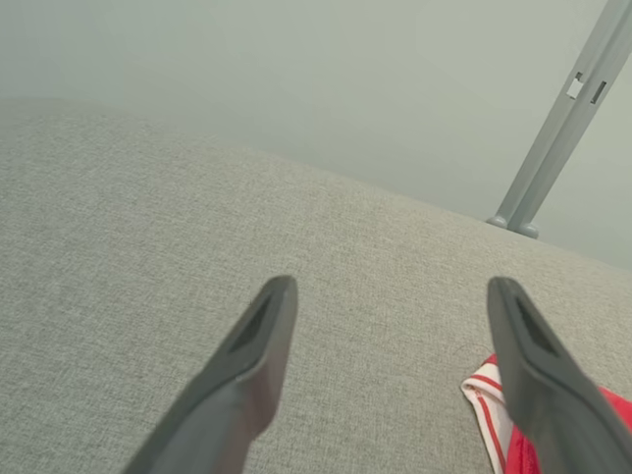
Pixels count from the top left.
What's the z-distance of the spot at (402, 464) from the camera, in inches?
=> ~8.2 in.
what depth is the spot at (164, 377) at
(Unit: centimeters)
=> ~22.2 cm.
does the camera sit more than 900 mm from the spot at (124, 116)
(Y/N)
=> N.
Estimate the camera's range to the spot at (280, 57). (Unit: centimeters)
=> ~70.2 cm.
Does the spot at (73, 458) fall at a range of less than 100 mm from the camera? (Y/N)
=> N.
